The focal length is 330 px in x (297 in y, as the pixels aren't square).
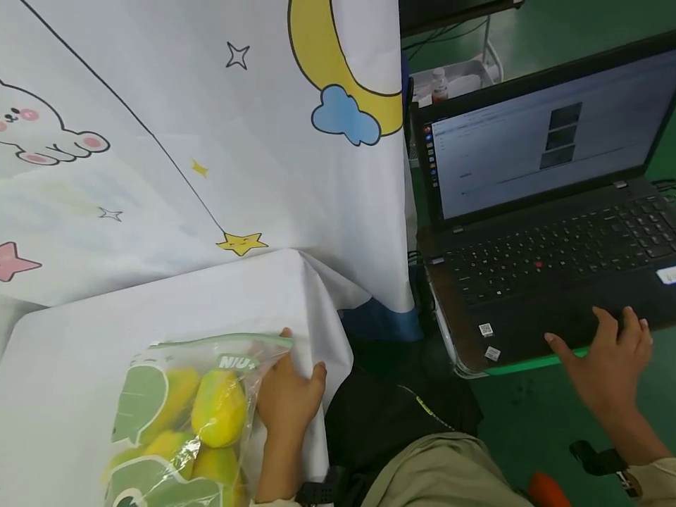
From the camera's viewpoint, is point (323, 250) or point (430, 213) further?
point (323, 250)

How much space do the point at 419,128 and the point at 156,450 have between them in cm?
52.5

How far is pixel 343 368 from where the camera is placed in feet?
1.826

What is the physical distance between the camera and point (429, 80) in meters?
1.145

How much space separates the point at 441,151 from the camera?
17.78 inches

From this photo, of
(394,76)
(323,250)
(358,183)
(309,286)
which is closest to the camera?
(394,76)

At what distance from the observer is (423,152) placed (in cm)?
45.0

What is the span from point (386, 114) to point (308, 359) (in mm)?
379

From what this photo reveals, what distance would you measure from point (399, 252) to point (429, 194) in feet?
0.368

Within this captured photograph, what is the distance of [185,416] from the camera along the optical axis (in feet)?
1.374

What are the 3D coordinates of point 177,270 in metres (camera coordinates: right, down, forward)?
(-0.315, 0.037, 0.682)

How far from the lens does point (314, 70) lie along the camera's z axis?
349 millimetres

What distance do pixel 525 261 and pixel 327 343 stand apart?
0.360 metres

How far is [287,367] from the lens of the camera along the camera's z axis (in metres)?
0.481

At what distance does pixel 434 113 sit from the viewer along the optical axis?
0.408 m

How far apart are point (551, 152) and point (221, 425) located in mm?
615

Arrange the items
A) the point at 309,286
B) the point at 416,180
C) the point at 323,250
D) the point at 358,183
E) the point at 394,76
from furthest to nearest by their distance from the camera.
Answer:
the point at 323,250 → the point at 309,286 → the point at 416,180 → the point at 358,183 → the point at 394,76

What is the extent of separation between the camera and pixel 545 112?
1.378 ft

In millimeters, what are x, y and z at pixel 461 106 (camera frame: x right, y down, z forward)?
(154, -205, 403)

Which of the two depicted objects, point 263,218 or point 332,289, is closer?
point 263,218

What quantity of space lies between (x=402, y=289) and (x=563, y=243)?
0.287 m

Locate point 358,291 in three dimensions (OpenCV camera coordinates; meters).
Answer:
(0.045, 0.092, 0.723)

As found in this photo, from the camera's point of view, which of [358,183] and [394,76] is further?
[358,183]
